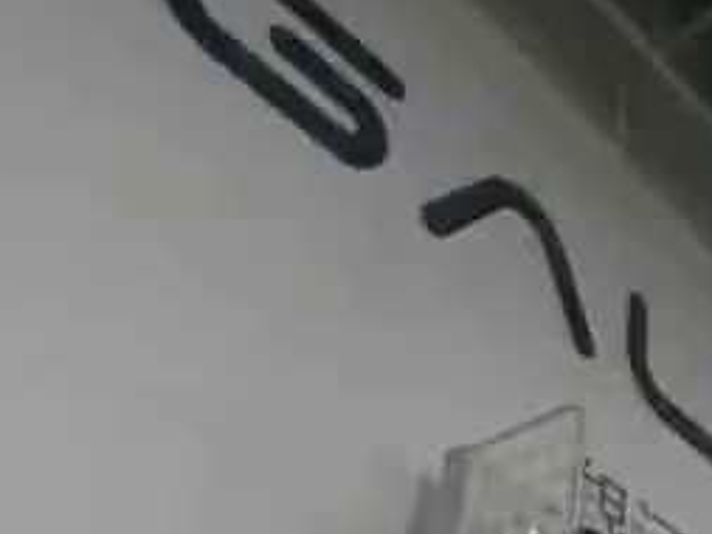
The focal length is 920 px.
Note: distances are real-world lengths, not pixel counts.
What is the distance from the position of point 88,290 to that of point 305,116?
33.4 cm

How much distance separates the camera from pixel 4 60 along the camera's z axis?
2.467 ft

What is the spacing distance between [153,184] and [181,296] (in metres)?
0.103

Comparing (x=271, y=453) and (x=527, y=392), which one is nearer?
(x=271, y=453)

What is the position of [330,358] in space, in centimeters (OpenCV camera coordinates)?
(-2.0, 8.1, 80.4)

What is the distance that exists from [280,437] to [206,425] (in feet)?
0.208

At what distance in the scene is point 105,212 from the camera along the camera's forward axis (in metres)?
0.739

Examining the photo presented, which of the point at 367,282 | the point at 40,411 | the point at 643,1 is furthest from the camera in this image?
the point at 643,1

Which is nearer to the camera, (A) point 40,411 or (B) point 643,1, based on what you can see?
(A) point 40,411

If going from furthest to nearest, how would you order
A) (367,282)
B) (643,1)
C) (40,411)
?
(643,1) → (367,282) → (40,411)

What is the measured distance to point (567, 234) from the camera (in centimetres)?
113.2

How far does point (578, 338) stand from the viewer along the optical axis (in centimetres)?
104.6

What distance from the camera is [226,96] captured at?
88.7 centimetres

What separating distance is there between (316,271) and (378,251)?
0.090 m

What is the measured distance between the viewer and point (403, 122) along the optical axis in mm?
1041

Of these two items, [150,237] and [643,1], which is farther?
[643,1]

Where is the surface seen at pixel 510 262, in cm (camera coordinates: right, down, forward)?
(18.0, -0.4, 103.8)

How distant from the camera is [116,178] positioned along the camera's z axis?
0.761 metres

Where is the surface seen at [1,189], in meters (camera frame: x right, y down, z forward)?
(-0.254, -0.054, 0.694)

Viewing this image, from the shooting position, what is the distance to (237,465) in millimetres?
693

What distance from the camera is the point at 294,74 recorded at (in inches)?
37.63

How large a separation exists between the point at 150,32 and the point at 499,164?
0.447m

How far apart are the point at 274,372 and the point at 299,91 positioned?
0.326m
